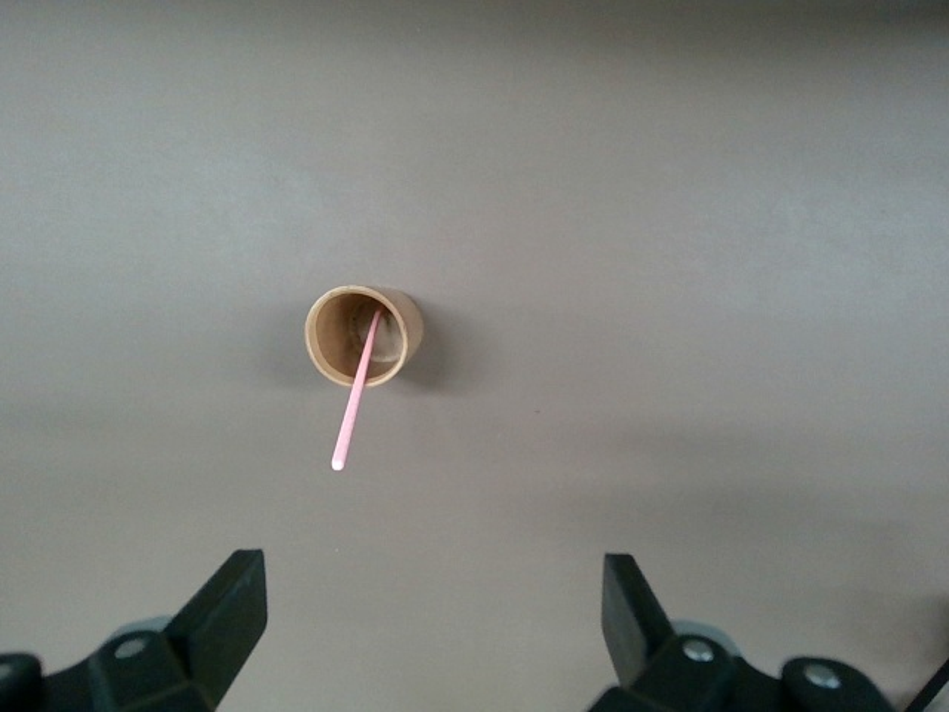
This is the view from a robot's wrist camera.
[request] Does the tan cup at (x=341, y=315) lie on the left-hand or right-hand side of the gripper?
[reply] left
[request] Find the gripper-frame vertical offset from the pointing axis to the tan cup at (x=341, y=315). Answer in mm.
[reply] up: 57 mm
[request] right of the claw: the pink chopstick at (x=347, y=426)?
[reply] no
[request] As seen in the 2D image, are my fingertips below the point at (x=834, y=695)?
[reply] no
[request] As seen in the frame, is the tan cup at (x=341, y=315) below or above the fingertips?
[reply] above
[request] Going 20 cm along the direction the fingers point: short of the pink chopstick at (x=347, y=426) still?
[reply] yes
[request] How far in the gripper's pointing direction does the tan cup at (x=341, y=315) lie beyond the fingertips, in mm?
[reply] 372 mm
